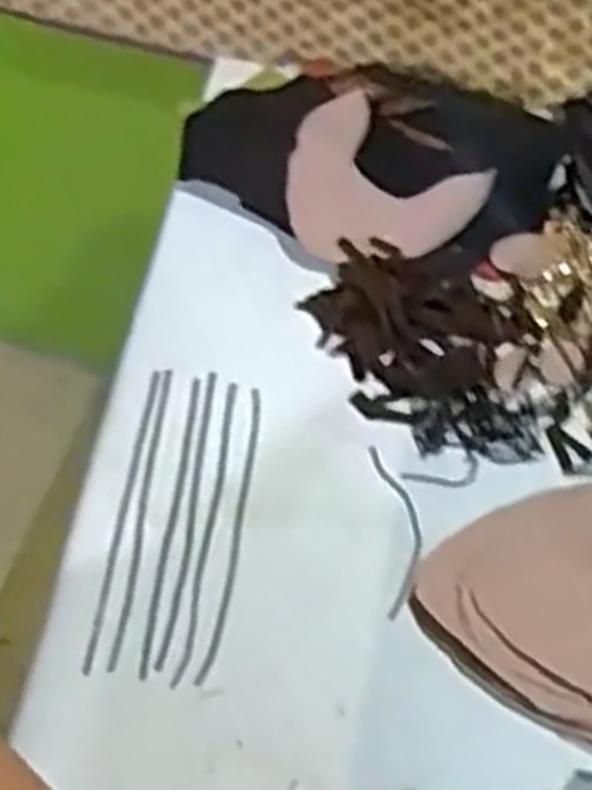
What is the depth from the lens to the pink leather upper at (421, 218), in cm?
94.2
